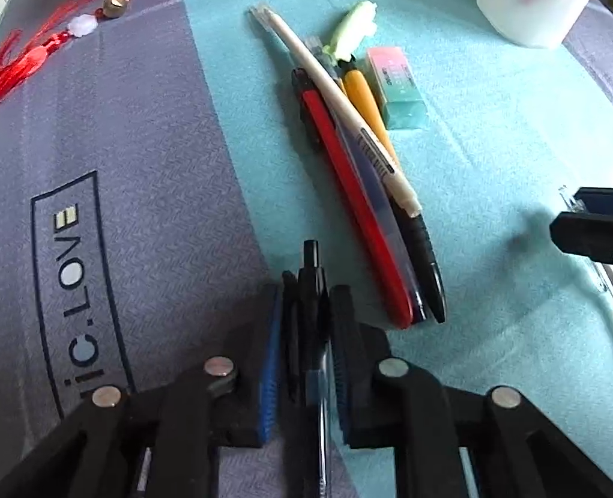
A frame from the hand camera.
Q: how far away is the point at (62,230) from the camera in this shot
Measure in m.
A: 0.137 m
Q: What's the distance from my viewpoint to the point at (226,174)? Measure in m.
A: 0.148 m
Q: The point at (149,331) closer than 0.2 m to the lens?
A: yes
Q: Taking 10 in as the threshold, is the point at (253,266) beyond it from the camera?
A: no
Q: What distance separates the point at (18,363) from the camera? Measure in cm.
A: 11.6 cm
